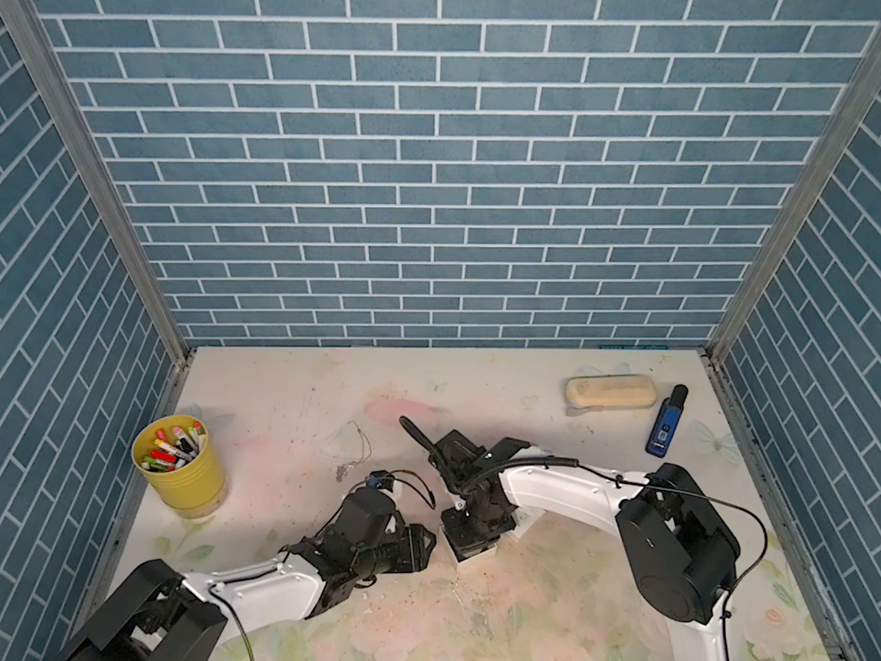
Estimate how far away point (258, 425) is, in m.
1.102
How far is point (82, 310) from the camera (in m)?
0.928
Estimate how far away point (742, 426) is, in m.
1.181
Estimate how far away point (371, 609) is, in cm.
87.8
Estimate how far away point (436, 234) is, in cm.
104.9
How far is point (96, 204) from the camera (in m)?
0.964
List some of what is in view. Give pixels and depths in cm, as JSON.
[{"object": "silver necklace", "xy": [340, 472], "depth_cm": 103.6}, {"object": "yellow cup", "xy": [197, 488], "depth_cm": 89.5}]
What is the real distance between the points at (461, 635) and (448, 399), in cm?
47.8
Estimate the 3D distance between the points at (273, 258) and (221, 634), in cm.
78.8
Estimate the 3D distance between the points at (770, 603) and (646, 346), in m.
0.592
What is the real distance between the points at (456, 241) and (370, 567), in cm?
61.9
